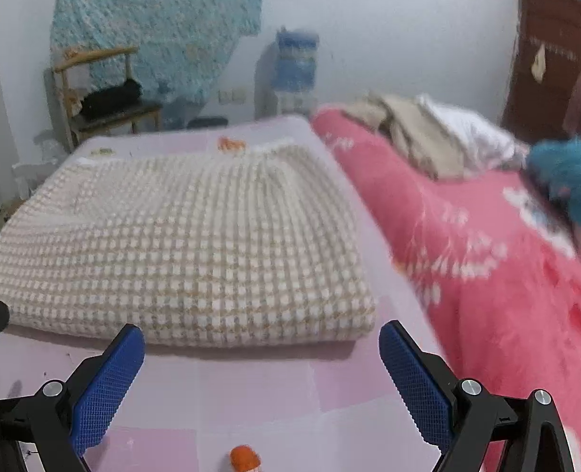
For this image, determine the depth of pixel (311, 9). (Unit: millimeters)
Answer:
1374 millimetres
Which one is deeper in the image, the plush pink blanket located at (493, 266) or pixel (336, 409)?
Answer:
the plush pink blanket located at (493, 266)
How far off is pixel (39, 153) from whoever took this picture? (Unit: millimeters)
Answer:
1178 millimetres
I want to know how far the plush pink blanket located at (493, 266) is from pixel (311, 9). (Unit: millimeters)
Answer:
1762 millimetres
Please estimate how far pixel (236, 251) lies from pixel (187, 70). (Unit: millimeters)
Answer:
1686 millimetres
